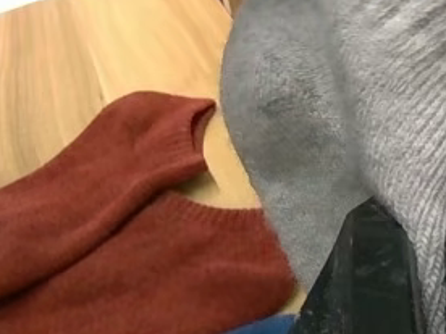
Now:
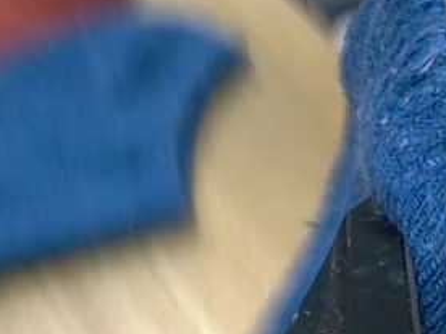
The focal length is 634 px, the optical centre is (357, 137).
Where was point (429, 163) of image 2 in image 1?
moved
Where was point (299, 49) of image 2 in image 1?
out of view
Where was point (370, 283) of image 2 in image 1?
on the gripper
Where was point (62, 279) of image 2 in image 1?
out of view
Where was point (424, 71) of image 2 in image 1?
moved
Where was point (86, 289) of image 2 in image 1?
out of view
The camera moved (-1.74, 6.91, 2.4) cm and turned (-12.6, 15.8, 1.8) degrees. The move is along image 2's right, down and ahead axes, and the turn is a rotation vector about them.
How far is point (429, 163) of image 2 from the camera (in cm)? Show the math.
Same point in image 1: it moved, so can't triangulate
Depth ≈ 8.1 cm
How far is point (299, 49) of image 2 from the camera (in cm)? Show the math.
Same point in image 1: out of view, so can't triangulate
Depth ≈ 26.3 cm
